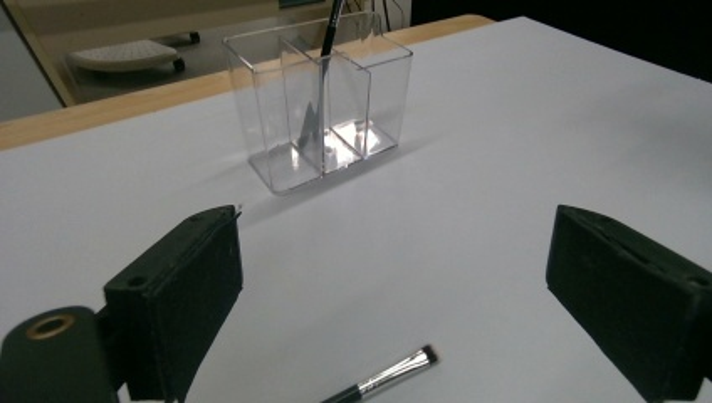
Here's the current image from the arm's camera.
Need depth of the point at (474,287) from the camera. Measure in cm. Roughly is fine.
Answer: roughly 23 cm
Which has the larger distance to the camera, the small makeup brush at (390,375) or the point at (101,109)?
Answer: the point at (101,109)
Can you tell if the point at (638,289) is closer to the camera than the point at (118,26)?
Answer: yes
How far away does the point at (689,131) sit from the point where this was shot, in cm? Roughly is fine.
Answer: roughly 37 cm
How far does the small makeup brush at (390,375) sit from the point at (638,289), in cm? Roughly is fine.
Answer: roughly 15 cm
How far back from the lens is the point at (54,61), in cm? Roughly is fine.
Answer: roughly 114 cm
